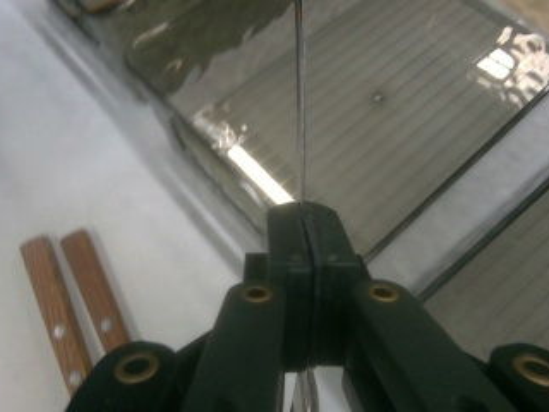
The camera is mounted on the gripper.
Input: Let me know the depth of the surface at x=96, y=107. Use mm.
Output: About 266 mm
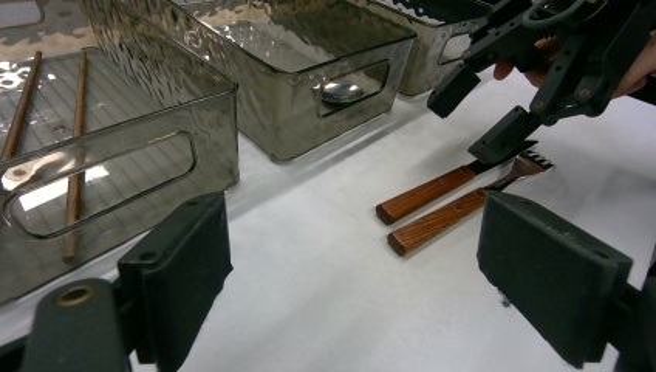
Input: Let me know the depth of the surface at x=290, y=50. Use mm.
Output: About 410 mm
